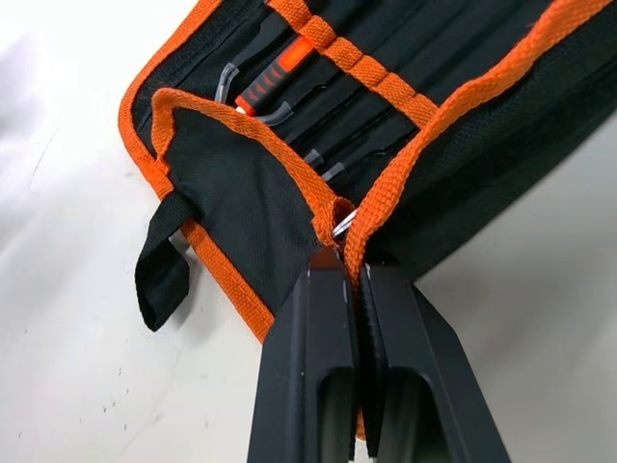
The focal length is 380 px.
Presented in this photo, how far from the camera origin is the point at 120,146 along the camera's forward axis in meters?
0.199

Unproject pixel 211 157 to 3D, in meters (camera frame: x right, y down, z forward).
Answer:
(-0.041, -0.030, 0.162)

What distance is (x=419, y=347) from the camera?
0.062 metres

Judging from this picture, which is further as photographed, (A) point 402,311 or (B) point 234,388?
(B) point 234,388

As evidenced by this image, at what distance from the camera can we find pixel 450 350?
6.3 cm

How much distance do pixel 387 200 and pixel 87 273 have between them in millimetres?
162

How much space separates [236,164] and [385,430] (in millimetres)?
120

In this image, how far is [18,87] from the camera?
0.240 m

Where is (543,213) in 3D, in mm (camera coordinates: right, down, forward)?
(76, -4, 120)

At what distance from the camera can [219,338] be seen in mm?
151

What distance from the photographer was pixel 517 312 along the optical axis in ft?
0.377

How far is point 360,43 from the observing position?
0.495ft

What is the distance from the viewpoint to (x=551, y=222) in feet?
0.389

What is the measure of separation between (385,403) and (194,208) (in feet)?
0.403

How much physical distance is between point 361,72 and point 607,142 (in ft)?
0.285

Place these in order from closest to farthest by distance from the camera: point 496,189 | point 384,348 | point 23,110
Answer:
point 384,348, point 496,189, point 23,110

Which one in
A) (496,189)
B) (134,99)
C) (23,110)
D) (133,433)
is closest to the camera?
(496,189)

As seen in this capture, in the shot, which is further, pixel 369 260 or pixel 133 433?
pixel 133 433

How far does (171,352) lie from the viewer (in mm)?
156

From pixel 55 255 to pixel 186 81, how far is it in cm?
11.2

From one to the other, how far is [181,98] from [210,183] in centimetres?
3.8

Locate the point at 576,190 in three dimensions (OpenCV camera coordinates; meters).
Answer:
(0.086, -0.012, 0.118)

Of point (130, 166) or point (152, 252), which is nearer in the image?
point (152, 252)
